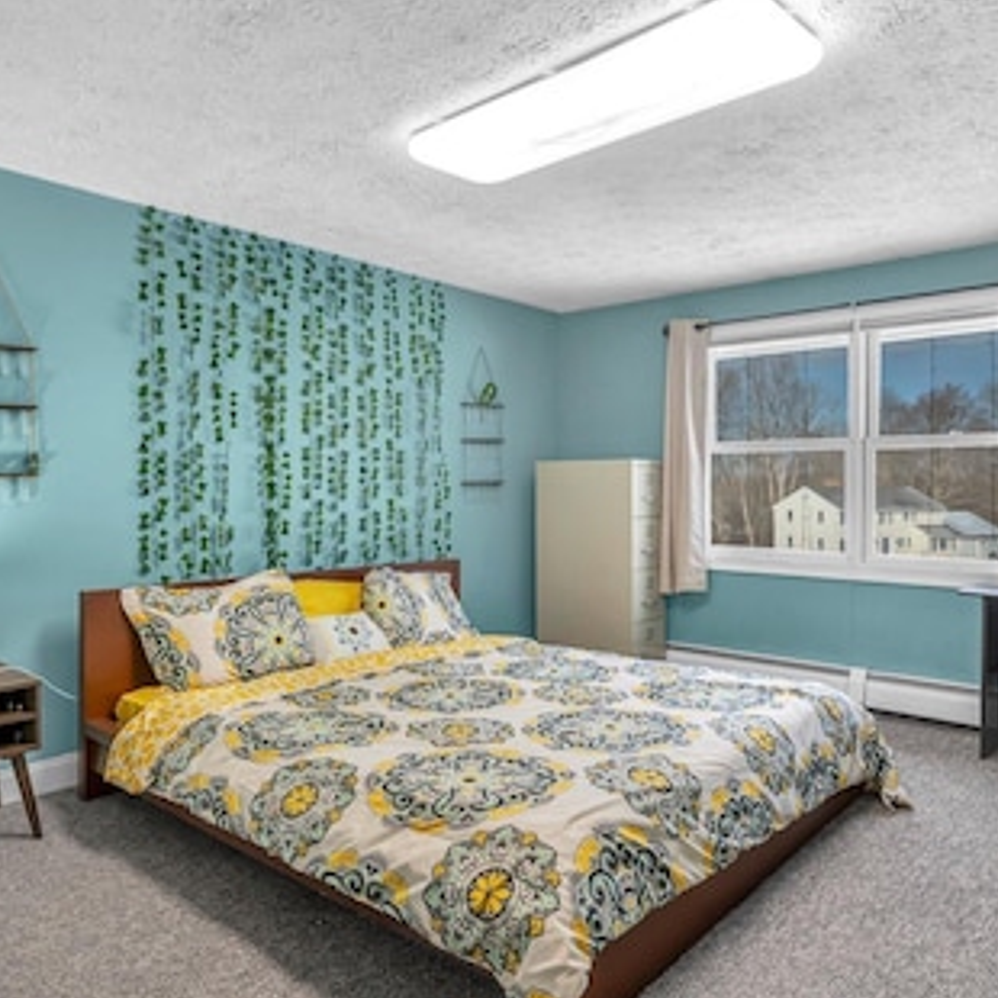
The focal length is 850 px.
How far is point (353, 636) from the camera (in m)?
3.807
